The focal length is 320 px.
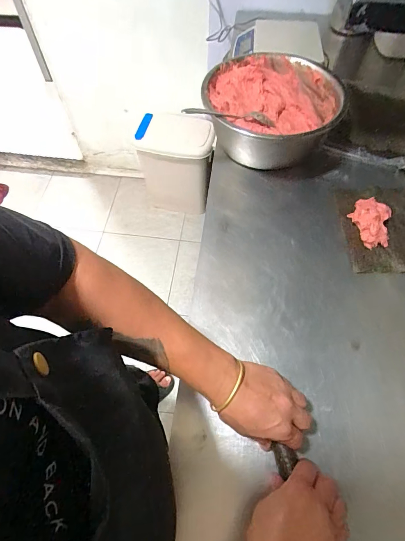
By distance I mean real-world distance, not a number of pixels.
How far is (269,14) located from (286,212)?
795 millimetres

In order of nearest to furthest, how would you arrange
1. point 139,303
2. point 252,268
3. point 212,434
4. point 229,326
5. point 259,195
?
point 139,303
point 212,434
point 229,326
point 252,268
point 259,195

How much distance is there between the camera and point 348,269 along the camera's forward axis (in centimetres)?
58.7

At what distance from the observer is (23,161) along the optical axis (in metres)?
1.77

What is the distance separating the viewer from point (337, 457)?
439 millimetres

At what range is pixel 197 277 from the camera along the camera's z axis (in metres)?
0.58

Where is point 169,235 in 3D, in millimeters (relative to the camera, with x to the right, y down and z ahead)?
(-167, -175, 1621)

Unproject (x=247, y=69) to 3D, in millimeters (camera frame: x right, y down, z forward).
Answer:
(99, -440, 703)

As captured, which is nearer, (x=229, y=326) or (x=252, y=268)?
(x=229, y=326)

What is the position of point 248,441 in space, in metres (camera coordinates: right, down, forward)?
(0.064, 0.236, 0.443)

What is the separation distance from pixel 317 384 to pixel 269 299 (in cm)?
15.2

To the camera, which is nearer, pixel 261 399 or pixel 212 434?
pixel 261 399

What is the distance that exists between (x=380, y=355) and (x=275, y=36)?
0.94 m

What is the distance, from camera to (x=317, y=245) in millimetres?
619

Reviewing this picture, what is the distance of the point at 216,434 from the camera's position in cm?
44.8

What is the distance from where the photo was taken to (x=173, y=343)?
36.6 centimetres

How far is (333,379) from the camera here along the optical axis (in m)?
0.49

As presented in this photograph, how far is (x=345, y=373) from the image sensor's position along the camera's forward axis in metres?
0.49

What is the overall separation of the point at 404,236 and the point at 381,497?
1.426ft

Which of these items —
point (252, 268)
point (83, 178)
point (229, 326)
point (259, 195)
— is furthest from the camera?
point (83, 178)

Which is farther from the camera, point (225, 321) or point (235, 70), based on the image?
point (235, 70)

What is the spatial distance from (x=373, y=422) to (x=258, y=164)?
1.657 ft

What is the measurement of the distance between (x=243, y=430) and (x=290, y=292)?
0.856ft
